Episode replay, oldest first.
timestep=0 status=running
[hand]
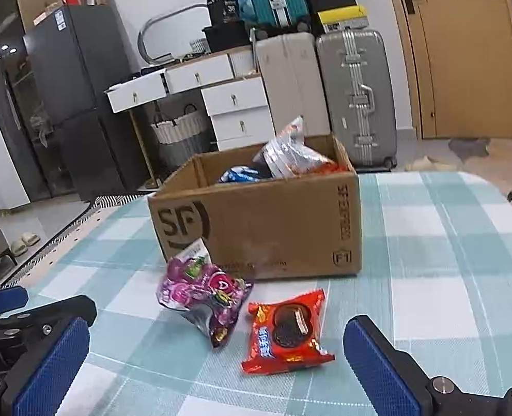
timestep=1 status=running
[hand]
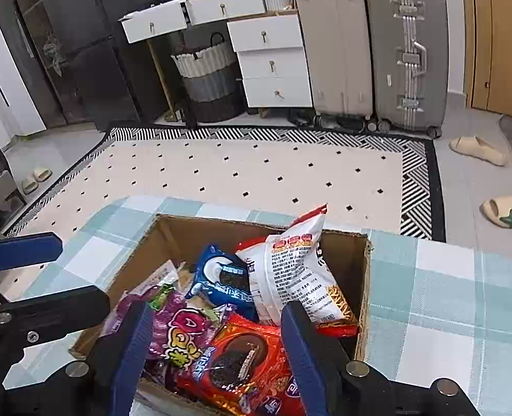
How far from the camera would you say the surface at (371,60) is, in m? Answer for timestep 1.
The surface at (371,60) lies at roughly 1.30m from the camera.
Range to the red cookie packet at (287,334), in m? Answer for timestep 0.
The depth of the red cookie packet at (287,334) is 0.21m.
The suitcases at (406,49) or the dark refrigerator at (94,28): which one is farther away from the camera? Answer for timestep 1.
Comparing the suitcases at (406,49) with the dark refrigerator at (94,28), the object at greater depth is the dark refrigerator.
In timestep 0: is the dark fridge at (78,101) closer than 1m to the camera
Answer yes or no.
no
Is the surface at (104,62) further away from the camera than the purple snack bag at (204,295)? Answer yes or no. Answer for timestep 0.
yes
